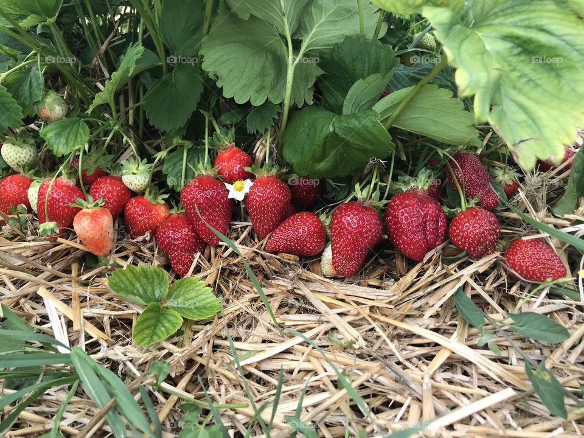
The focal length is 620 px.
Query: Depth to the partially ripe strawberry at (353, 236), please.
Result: 36.3 centimeters.
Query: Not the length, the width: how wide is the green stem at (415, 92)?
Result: About 0.3 centimeters, judging by the image.
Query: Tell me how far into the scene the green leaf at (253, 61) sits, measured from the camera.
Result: The depth is 38.9 centimeters.
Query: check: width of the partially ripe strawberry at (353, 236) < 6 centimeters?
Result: Yep.
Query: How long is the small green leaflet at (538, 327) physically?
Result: Roughly 3.3 centimeters at its longest.
